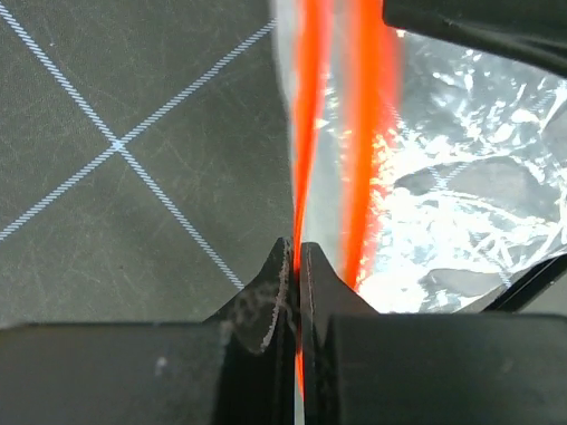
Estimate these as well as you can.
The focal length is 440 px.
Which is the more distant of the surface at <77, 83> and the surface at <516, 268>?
The surface at <516, 268> sits farther back.

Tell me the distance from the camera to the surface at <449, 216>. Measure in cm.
Close to 21.4 centimeters.

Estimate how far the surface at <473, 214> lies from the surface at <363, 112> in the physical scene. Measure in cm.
The distance is about 7.7 centimeters.

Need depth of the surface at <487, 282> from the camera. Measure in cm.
I'd estimate 22.6 centimeters.

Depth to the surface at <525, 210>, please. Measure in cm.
Around 21.6 centimeters.

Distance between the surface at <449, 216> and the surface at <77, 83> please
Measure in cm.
I'd say 18.1 centimeters.

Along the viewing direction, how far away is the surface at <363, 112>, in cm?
It's 19.9 centimeters away.

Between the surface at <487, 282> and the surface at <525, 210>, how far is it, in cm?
Approximately 4.3 centimeters.

